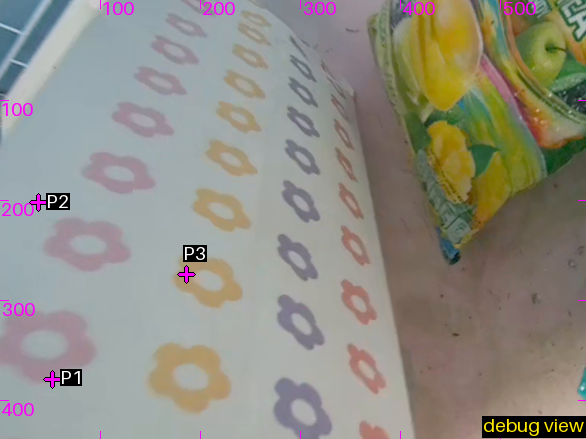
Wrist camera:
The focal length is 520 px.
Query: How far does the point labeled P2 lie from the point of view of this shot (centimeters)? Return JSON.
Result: {"value_cm": 11.2}
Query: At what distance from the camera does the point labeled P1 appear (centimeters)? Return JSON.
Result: {"value_cm": 8.9}
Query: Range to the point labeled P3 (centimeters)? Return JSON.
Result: {"value_cm": 11.2}
